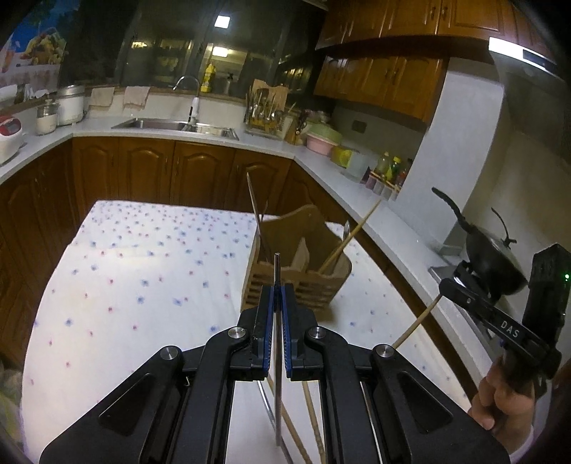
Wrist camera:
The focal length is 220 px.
Q: More than 1 inch between the camera and the spot at column 251, row 375? Write 1 for yes and 0 for no.
A: 1
Q: Judging from the image, how far is the spot at column 251, row 375 from the spot at column 171, row 287? Reply in plain English.
A: approx 12.5 inches
Q: Could you estimate how far the spot at column 120, row 199 is from the camera? Reply in plain English.
A: It's 43.9 inches away.
